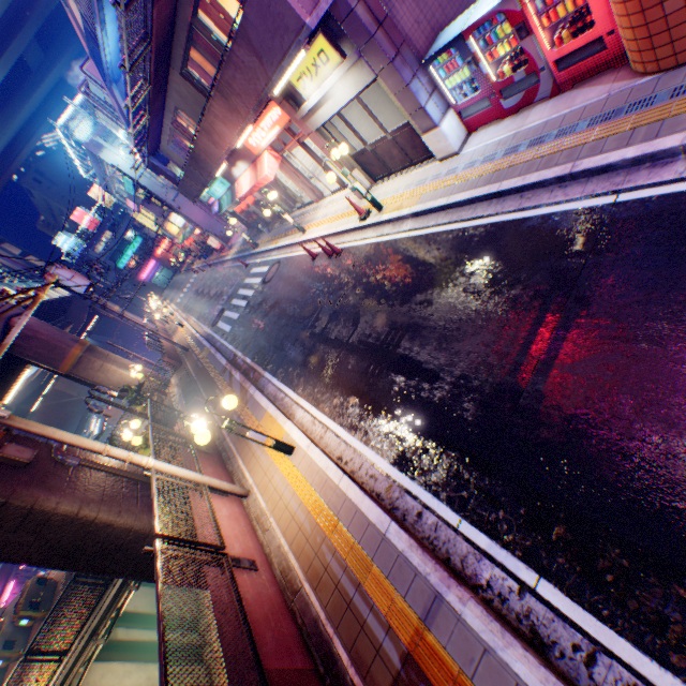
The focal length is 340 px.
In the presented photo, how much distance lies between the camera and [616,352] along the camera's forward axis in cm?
405

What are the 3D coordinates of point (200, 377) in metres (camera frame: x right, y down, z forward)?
(-6.79, 1.66, 16.39)

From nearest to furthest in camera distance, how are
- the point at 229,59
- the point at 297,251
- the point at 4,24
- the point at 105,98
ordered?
the point at 229,59 → the point at 297,251 → the point at 105,98 → the point at 4,24

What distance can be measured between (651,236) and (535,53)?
456 cm

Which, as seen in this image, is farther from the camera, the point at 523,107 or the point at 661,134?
the point at 523,107

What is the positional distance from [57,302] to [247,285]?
27475 millimetres

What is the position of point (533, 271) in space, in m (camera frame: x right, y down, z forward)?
(3.06, -1.15, 5.51)

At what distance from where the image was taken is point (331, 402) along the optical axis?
782 centimetres

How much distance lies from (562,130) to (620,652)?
7.60 metres

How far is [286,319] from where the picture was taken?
491 inches

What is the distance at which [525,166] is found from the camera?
260 inches

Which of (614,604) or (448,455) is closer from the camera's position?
(614,604)

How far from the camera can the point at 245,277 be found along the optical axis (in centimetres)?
2120

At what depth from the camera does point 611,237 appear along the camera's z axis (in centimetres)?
482

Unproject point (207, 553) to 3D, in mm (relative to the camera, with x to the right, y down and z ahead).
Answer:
(-2089, 3245, 5285)

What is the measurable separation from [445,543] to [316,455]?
314 cm

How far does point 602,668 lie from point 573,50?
8814mm

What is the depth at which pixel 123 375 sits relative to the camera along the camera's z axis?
63.7 feet

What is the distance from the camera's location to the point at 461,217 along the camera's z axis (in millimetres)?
7672

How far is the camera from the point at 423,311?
702cm

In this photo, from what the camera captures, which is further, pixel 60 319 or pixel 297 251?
pixel 60 319

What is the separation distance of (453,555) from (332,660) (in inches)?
84.7

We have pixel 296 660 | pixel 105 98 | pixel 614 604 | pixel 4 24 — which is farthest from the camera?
pixel 4 24
